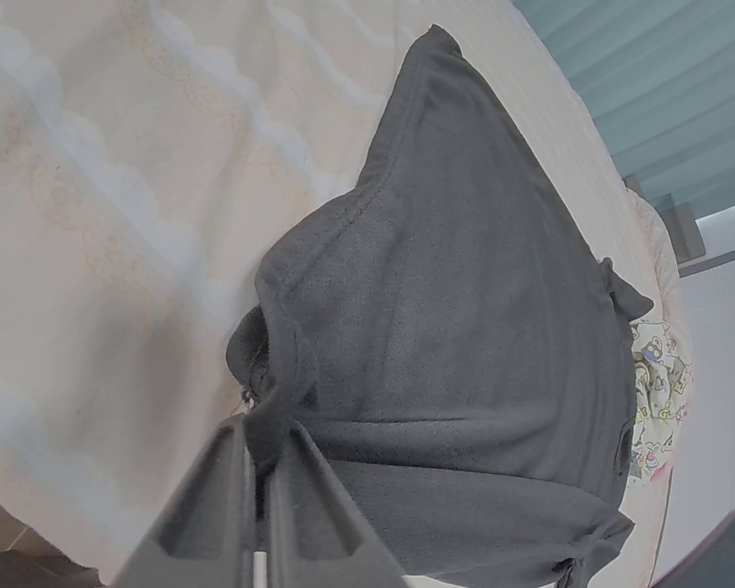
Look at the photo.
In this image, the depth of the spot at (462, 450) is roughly 18.9 cm.
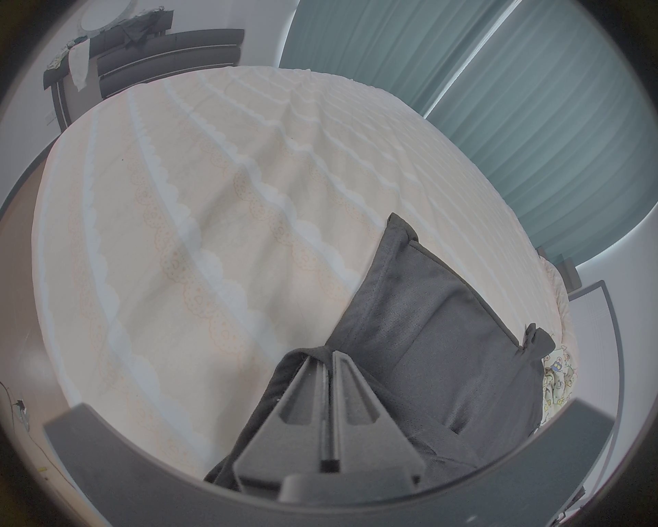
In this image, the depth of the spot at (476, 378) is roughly 13.6 cm.
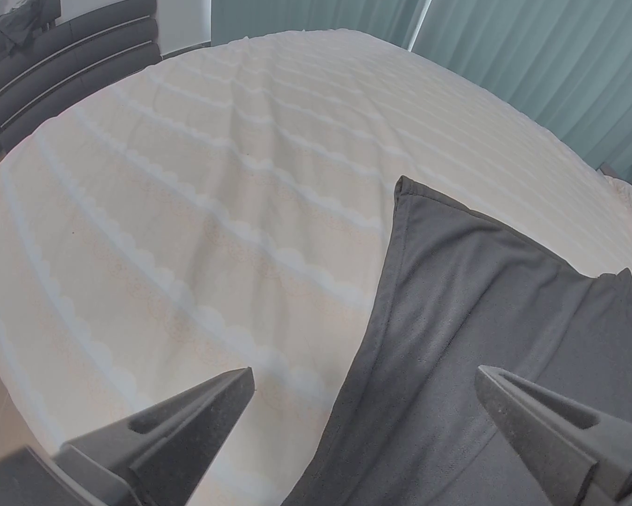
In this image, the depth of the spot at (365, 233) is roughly 23.0 cm.
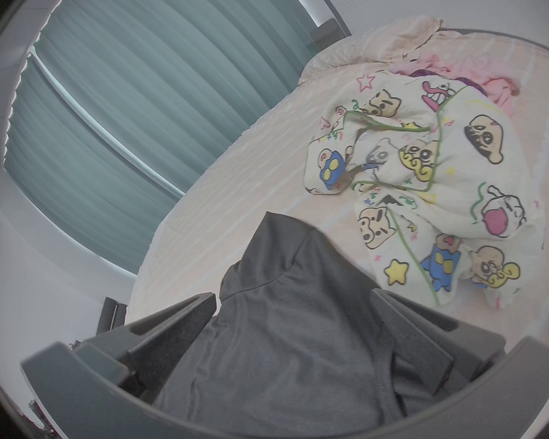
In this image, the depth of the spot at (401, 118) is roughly 12.9 cm.
